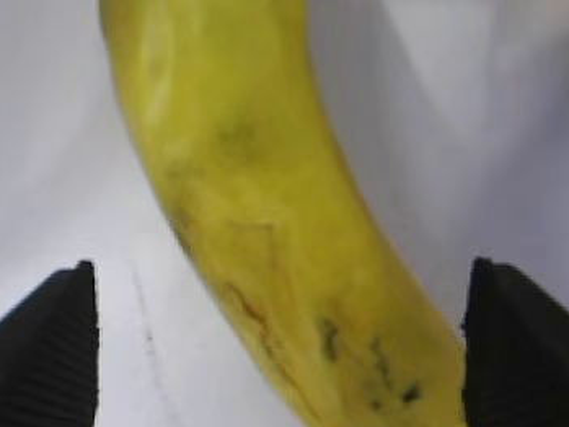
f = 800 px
sensor-to-pixel (x=441, y=325) distance: 14 cm
lens-to-pixel (x=69, y=43) distance: 15 cm
pixel (x=100, y=193) vs pixel (x=502, y=294) closest: Pixel (x=502, y=294)
pixel (x=398, y=219) to pixel (x=56, y=54) dist: 7 cm
pixel (x=284, y=170) / pixel (x=100, y=193) distance: 5 cm
pixel (x=284, y=170) range from camera: 12 cm
